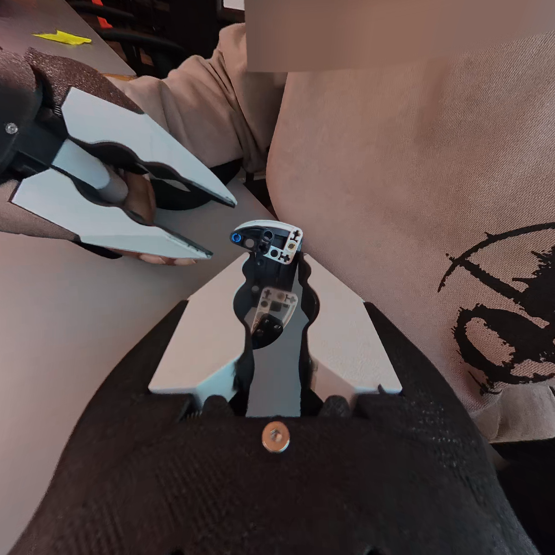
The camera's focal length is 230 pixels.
How far does point 10,204 lie from the point of view of this shot in cm? A rough figure will do. Say it as you would aloud.
Answer:
Twelve centimetres
How far does point 375,311 lie from the point of view of this shot in cm? A rough figure will do. Say it as you would aloud.
Answer:
Nine centimetres
How far does point 68,318 lie from the point of view of this shot in cm? A rough figure will do. Say it as you would aloud.
Answer:
Seventeen centimetres
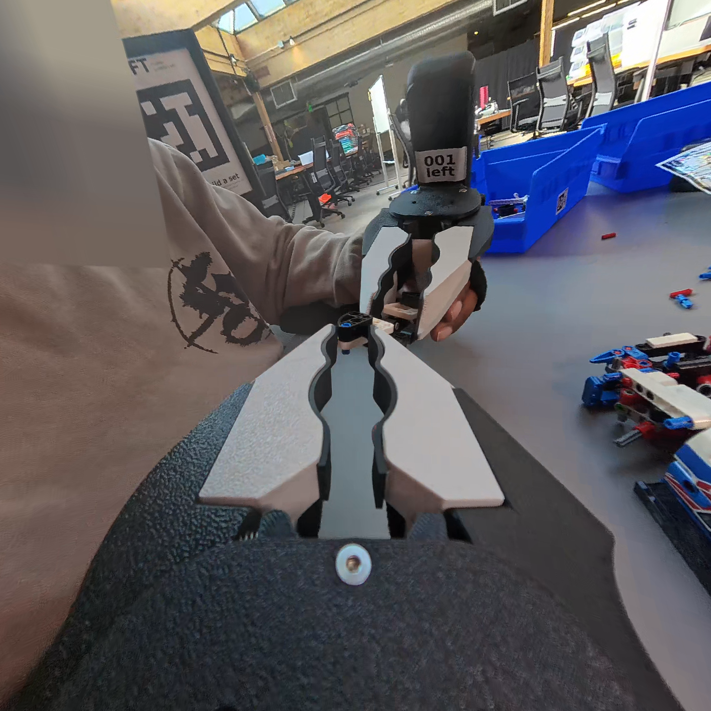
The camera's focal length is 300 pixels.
How far does point 197,104 lie from the point of view of this shot in cm? A rough figure will do. Say it as you would aloud.
Answer:
Sixty-two centimetres
How far does point 261,476 lie from the point of view of this shot in cm? A rough figure will do. Say it as you would aloud.
Answer:
Seven centimetres
How far does point 234,150 lie from the point of view of this shot in cm? A rough figure will do. Say it as you would aloud.
Answer:
Sixty-eight centimetres
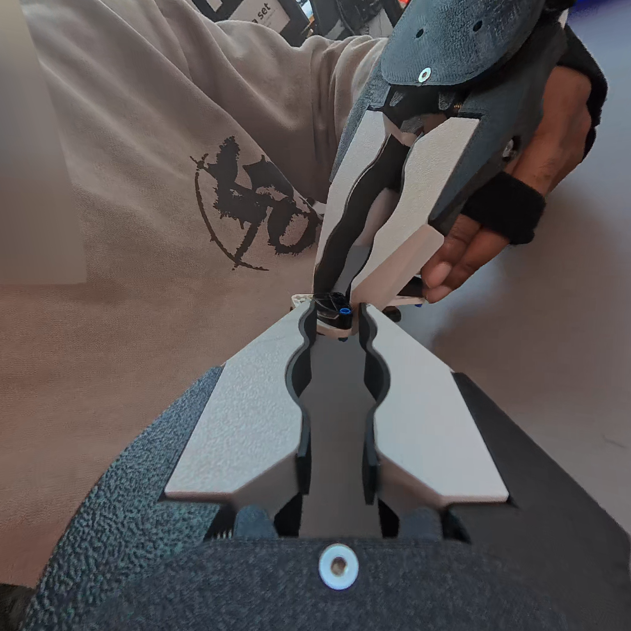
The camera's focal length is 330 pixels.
How far does point 356,452 lie from the point of view of this shot in cm? A rough figure will do. Say it as you would aloud.
Answer:
Eighteen centimetres
How far does point 530,361 lie from the point of view of this shot in cm? A rough figure will do. Say it as you would aloud.
Answer:
Fifteen centimetres
How far does point 332,361 lie from the point of view of this shot in cm? A rough figure will do. Say it as you would aloud.
Answer:
Twenty-four centimetres
